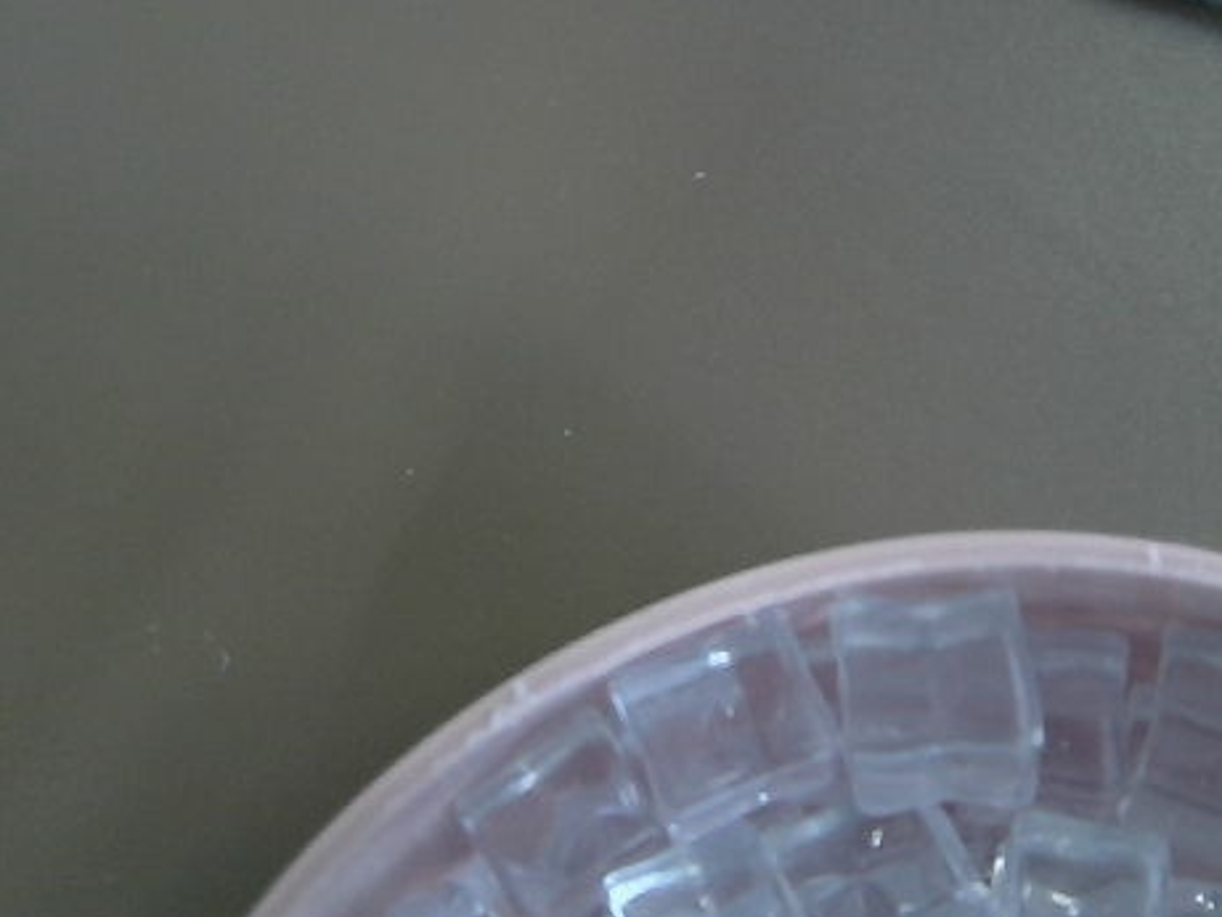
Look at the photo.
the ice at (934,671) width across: 1.0 in.
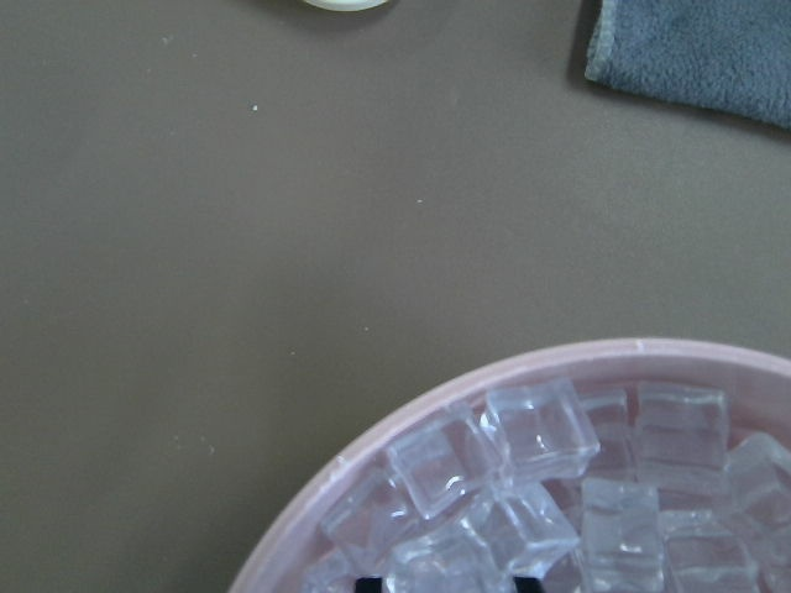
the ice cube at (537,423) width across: 1.2 in.
